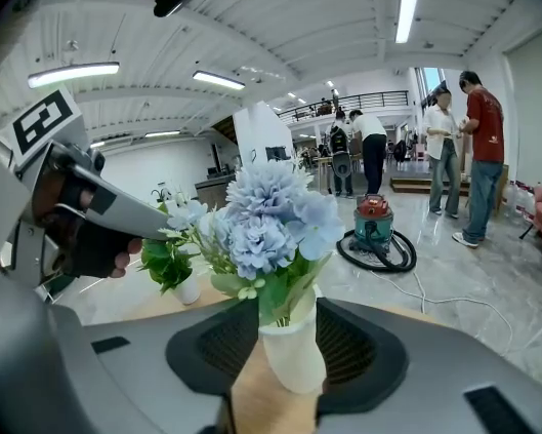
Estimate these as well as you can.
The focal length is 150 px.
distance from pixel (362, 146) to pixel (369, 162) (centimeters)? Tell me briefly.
29 centimeters or so.
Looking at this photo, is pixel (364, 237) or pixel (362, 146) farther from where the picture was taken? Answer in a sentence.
Pixel (362, 146) is the more distant one.
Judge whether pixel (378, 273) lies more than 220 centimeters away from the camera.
no
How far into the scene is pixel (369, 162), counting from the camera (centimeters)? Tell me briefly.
Roughly 212 centimeters.
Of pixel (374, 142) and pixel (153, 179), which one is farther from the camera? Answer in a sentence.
The more distant is pixel (153, 179).
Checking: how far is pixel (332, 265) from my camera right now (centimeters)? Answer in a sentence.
It's 112 centimeters away.
